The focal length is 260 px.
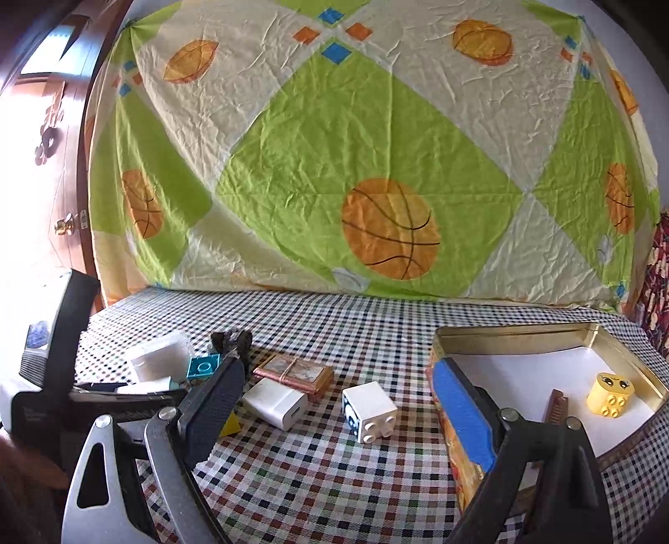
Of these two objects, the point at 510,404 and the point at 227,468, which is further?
the point at 510,404

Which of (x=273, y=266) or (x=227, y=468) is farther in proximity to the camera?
(x=273, y=266)

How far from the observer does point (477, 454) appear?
0.063 m

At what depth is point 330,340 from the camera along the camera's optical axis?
33.5 cm

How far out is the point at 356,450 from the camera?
174mm

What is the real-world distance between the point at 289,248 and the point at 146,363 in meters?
0.297

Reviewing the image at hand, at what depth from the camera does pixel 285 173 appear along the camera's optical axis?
372 mm

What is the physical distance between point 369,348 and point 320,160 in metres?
0.282

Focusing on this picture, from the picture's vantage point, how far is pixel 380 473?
152 mm

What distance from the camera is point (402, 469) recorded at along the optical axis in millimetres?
153

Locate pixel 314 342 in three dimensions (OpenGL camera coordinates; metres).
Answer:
(-0.030, -0.071, -0.331)

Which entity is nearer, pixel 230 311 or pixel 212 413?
pixel 212 413

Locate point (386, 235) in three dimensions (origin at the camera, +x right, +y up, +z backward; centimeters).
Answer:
(7.5, 8.1, -38.6)

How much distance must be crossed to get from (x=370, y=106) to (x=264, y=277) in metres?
0.351

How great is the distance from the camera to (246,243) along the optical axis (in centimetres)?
44.8

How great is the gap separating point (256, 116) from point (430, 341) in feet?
1.439

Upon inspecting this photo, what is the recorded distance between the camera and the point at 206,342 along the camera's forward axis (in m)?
0.319

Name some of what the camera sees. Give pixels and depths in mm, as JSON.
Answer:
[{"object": "gold tin", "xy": [514, 333], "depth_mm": 255}]
